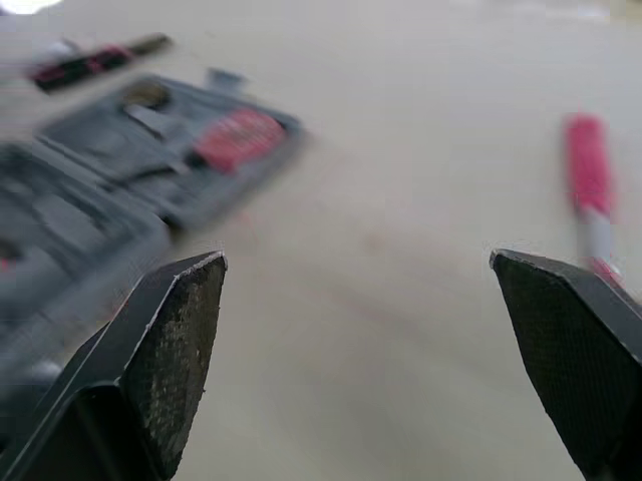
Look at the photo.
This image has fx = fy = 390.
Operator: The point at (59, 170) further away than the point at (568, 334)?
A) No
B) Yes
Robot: B)
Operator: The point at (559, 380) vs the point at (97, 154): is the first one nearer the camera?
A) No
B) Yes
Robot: B)
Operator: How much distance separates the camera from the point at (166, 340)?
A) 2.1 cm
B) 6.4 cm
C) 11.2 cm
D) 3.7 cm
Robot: B)
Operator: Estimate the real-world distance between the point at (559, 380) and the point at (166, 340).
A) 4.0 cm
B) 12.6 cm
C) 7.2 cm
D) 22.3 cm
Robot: C)
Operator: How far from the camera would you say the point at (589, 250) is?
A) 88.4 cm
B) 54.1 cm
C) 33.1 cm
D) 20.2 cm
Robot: D)
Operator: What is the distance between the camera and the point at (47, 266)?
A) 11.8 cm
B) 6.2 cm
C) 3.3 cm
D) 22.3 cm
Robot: D)
